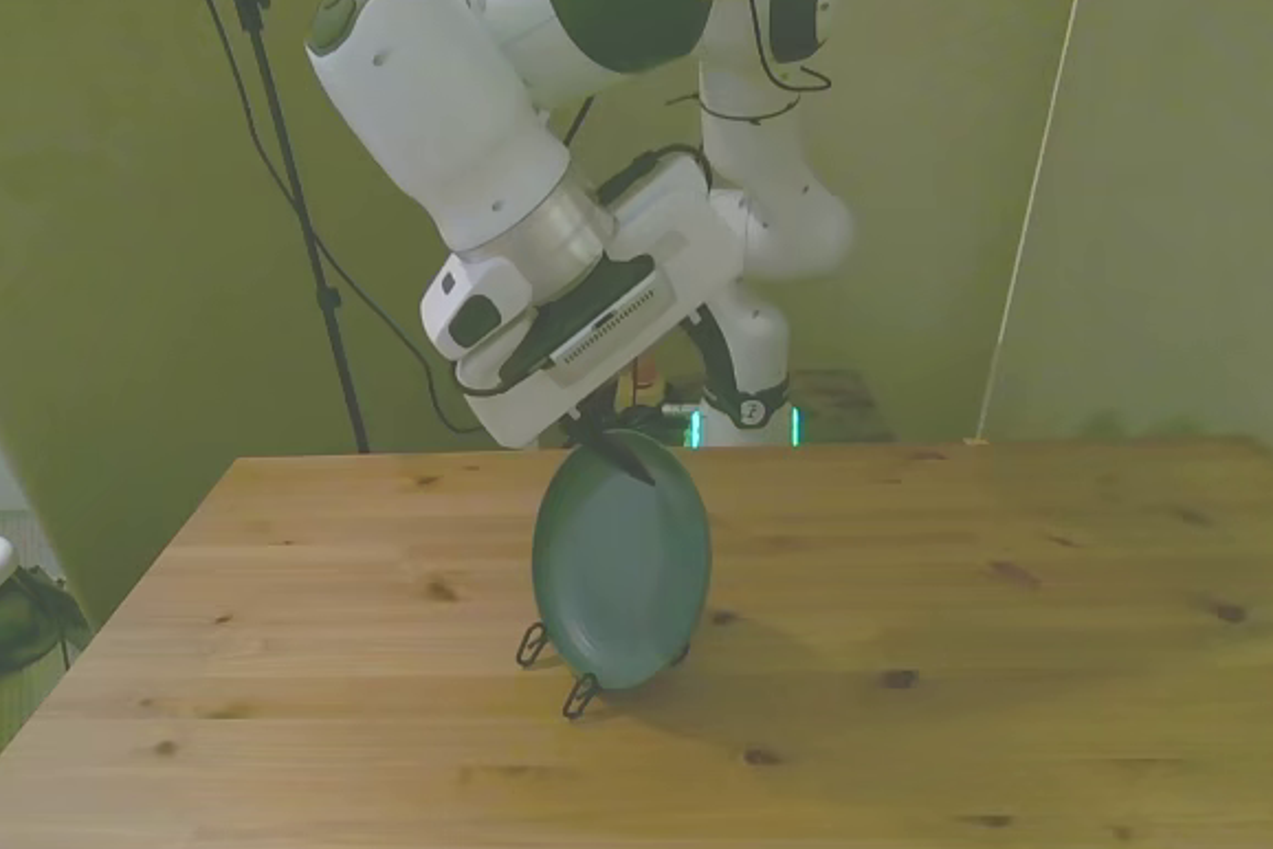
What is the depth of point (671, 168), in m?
0.506
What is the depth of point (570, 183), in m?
0.467
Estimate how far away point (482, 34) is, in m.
0.424
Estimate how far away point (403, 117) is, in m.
0.415
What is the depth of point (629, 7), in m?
0.418
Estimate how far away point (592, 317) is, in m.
0.528
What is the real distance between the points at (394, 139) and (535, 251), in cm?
8.9
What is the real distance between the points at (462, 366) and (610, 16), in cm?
20.1
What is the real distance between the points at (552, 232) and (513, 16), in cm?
10.8
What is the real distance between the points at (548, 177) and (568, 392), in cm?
13.9
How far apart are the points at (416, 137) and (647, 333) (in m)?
0.185
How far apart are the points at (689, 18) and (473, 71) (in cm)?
11.5
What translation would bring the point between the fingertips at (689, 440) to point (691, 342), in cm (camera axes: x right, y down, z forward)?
-0.3, -6.1, -5.8
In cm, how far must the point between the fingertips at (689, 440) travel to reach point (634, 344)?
10.4
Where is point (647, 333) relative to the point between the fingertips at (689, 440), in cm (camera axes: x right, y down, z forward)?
-3.3, -6.2, -7.9
